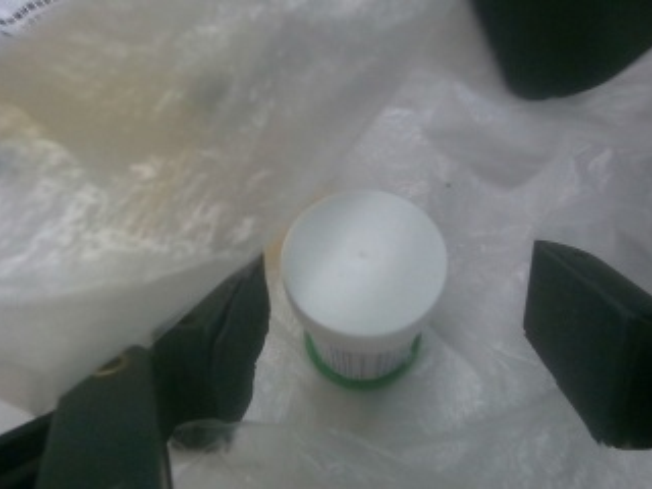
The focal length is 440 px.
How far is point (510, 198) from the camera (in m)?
0.18
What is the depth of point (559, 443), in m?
0.13
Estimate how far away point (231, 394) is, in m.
0.08
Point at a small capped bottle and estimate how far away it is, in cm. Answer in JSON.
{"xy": [365, 280], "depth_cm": 10.6}
